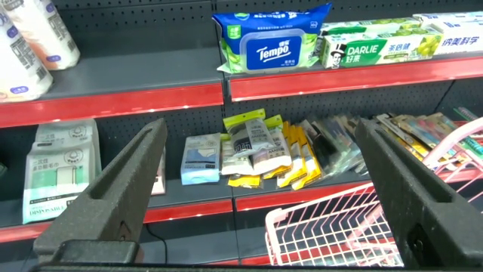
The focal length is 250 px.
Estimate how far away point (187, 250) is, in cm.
102.9
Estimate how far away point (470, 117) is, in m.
0.922
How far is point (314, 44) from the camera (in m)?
0.435
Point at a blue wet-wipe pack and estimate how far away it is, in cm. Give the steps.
Position in the image: (269, 38)
Endpoints: (221, 45), (317, 36)
Size in the image = sqrt((317 - 221)^2 + (45 - 36)^2) = 96 px
True size: about 16.4 cm
Depth = focal length * true size / size in the image = 250 * 16.4 / 96 = 42.7 cm
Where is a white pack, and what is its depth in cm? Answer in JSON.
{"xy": [34, 15], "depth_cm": 43.0}
